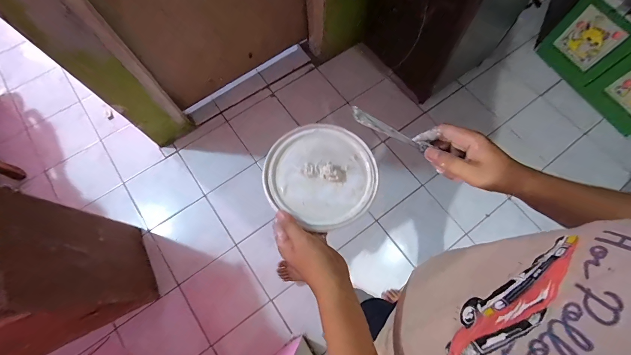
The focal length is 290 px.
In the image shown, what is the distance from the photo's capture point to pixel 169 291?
132.9 cm

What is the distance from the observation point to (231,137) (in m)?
1.63

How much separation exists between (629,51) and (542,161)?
0.62 meters

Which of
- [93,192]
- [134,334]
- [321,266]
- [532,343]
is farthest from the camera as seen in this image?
[93,192]

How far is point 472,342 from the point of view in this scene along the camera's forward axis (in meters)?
0.26

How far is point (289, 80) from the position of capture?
171.3cm

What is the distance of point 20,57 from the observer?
1965 millimetres

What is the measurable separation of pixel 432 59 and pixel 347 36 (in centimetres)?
53.0

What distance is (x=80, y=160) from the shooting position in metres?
1.63

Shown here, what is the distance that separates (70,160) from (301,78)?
1.35 m

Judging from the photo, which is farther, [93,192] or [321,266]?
[93,192]

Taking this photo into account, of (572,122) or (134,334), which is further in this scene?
(572,122)

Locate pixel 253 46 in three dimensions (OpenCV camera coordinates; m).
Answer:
(-0.343, -0.729, 1.640)

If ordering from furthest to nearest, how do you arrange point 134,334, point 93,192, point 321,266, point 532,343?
1. point 93,192
2. point 134,334
3. point 321,266
4. point 532,343

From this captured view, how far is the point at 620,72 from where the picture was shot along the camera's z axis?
147.6cm

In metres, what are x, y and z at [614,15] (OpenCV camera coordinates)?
(1.417, -0.768, 1.365)

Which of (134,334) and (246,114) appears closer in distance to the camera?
(134,334)

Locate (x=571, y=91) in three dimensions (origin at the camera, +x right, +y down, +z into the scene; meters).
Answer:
(1.487, -0.503, 1.681)

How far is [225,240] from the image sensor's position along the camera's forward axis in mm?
1401

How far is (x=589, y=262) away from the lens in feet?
0.83

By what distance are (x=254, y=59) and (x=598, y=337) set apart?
5.746 feet

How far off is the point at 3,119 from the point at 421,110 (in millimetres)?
2359

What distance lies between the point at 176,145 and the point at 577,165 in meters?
2.23
